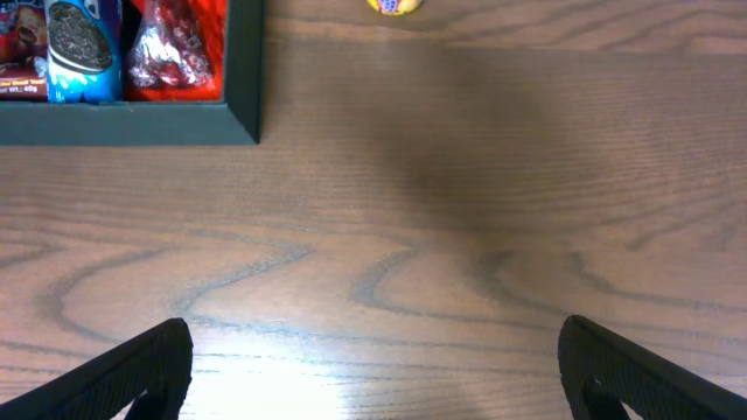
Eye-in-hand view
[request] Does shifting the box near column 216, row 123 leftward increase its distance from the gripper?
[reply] Yes.
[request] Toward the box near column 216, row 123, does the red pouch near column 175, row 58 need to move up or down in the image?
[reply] Down.
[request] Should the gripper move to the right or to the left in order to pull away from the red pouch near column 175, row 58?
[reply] Right.
